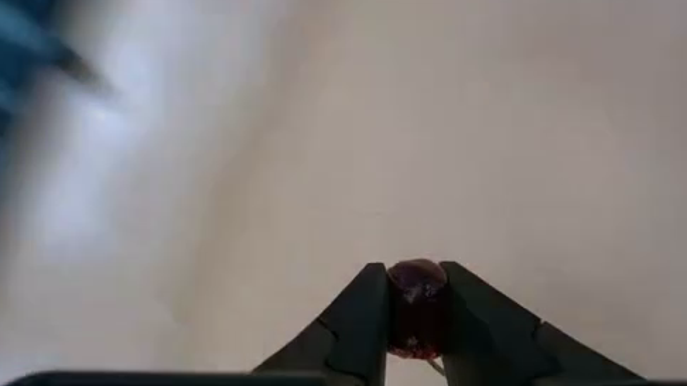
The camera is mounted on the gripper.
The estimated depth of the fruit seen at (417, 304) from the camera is 8.9 cm.
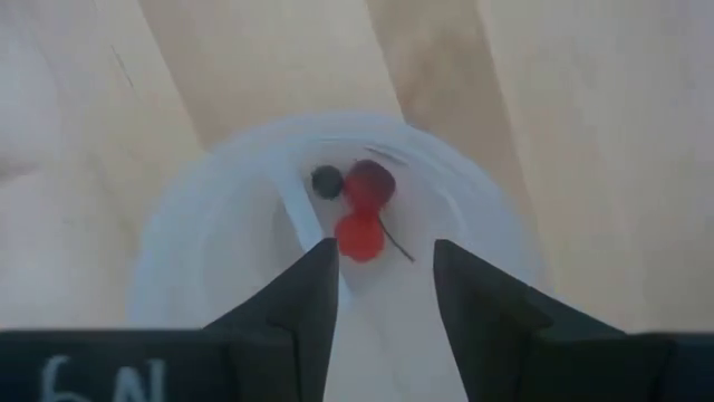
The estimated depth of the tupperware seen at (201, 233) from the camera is 17.5 cm.
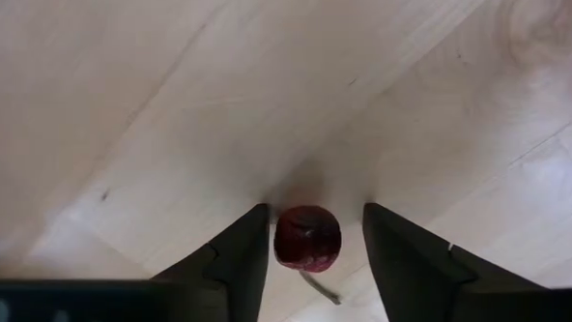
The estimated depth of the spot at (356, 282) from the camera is 12.3 cm.
